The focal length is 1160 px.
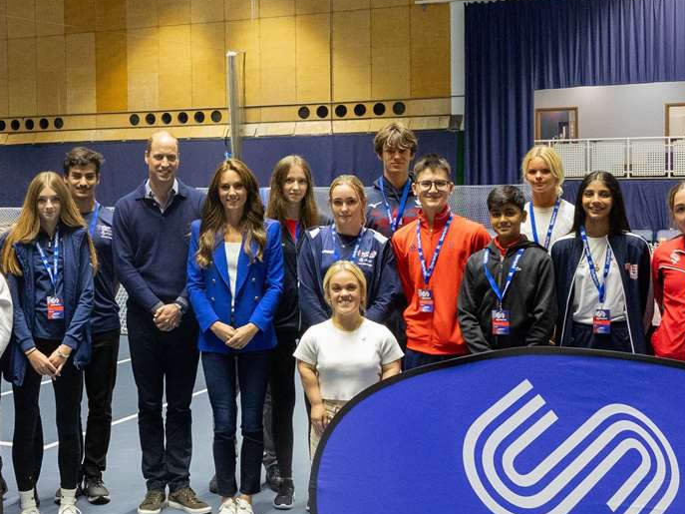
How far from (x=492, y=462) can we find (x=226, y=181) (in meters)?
2.16

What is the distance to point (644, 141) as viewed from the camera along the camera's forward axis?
2241cm

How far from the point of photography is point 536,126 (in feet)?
85.3

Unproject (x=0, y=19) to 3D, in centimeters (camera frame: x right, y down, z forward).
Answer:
(-837, -586, 2764)

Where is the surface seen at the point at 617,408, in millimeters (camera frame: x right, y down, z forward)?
(865, 489, 3937)

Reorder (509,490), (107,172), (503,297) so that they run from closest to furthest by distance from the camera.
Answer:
1. (509,490)
2. (503,297)
3. (107,172)

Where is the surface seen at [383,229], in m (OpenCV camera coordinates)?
(0.20, -0.15, 6.33)

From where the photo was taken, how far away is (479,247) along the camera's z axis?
17.8 feet

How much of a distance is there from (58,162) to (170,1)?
4577mm

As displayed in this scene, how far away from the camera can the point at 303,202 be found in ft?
19.6

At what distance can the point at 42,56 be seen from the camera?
2744cm

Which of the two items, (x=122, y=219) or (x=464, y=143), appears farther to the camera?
(x=464, y=143)

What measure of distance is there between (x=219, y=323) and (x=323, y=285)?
0.52 metres

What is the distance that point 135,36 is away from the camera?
26.7 metres

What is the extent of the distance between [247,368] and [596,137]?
77.0ft

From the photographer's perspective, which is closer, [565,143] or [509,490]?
[509,490]

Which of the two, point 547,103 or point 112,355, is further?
point 547,103

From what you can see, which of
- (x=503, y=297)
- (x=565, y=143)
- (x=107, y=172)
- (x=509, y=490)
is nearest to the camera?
(x=509, y=490)

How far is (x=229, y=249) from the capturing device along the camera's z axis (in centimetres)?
563

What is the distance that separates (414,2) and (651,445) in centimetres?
2139

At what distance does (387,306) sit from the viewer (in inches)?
222

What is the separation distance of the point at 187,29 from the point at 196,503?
2179cm

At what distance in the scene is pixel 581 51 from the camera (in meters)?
23.5
